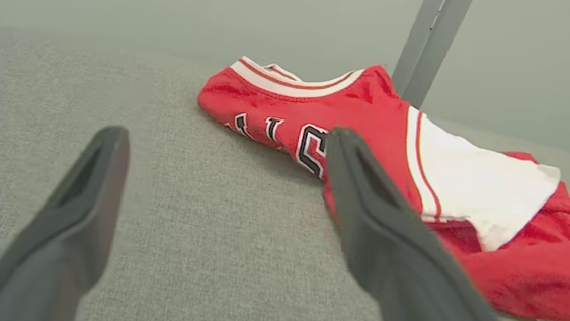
- pixel column 451, row 64 or pixel column 468, row 257 nearer to camera
- pixel column 468, row 257
- pixel column 190, row 169 or pixel column 332, row 288 nearer to camera
- pixel column 332, row 288
- pixel column 439, row 305 or pixel column 6, row 194 nearer to camera
- pixel column 439, row 305
- What's the spatial distance between pixel column 6, row 194 and pixel column 190, row 169? (in cm) Round it. Say it as you would aloud.
- twelve centimetres
